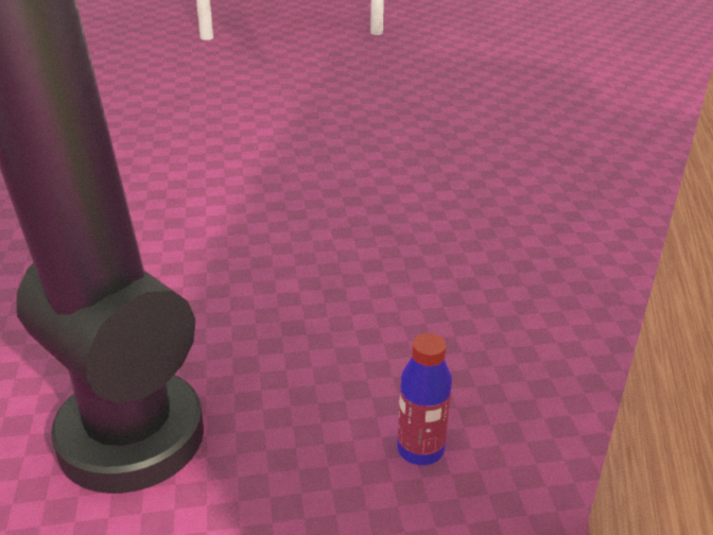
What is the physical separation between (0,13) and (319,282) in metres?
0.566

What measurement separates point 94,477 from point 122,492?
2.9 centimetres

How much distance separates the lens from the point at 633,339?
3.017 ft

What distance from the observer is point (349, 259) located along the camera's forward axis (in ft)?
3.445

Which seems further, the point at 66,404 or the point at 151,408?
the point at 66,404

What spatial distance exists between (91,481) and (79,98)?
354 millimetres

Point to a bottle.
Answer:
(424, 401)

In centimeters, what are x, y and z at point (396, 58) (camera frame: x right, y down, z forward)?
(8.4, -44.1, 167.6)

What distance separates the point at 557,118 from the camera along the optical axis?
143.7 cm

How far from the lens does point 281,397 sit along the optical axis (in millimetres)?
836

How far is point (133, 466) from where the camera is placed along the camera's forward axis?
71.5cm

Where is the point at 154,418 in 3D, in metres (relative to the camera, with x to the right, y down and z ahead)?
(-0.186, 0.139, 0.737)

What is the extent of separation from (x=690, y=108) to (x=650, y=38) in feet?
1.339

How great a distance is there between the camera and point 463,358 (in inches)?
35.01

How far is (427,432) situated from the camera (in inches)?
28.94

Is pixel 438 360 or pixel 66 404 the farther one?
pixel 66 404

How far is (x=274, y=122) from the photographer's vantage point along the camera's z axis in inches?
55.17
